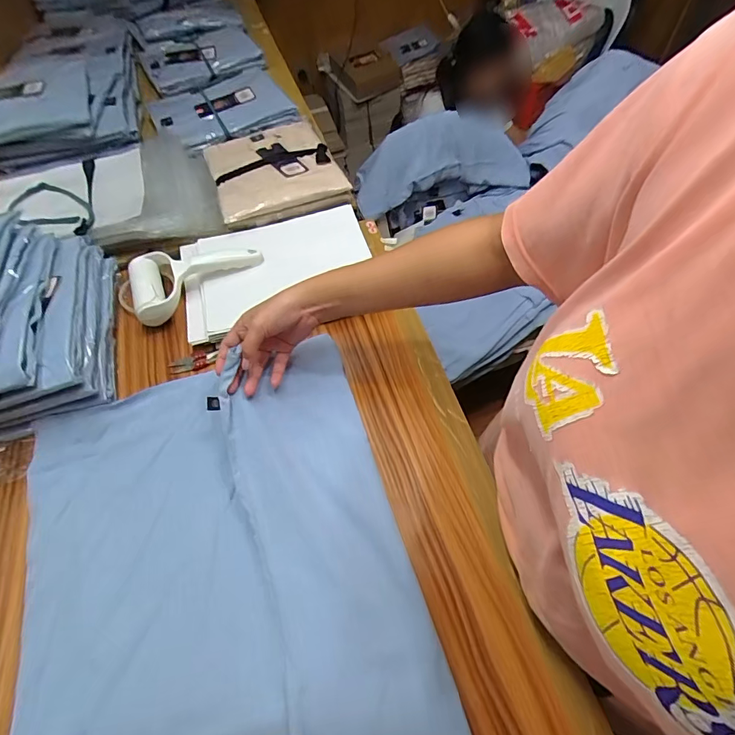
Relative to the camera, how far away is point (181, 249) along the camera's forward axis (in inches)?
27.51

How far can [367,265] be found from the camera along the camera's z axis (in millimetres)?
464

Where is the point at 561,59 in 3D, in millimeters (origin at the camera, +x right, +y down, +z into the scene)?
(723, -1146, 1585)

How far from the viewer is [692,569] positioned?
0.179m

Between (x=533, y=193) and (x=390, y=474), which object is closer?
(x=533, y=193)

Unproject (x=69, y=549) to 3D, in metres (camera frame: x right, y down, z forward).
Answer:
(-0.320, 0.196, 0.457)

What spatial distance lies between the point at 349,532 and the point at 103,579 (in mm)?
263

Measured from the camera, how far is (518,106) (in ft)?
4.329

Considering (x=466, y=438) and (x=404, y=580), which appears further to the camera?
(x=466, y=438)

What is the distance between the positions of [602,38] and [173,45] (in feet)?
5.191

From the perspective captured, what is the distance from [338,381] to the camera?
1.850ft

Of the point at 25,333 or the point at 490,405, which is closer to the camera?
the point at 25,333

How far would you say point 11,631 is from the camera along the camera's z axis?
425 millimetres

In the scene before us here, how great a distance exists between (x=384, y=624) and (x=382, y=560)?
59 millimetres

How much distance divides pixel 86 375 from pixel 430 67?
2303 millimetres

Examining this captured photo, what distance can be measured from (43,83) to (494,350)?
3.452ft

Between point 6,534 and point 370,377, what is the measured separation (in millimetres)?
458

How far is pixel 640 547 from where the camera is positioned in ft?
0.651

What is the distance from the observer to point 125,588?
448 millimetres

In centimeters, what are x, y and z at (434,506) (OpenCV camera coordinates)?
(7.6, 15.9, 48.7)

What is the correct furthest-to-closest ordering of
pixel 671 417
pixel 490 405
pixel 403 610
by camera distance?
pixel 490 405 > pixel 403 610 > pixel 671 417

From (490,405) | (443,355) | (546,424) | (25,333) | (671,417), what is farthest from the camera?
(490,405)

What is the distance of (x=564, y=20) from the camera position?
155.7cm
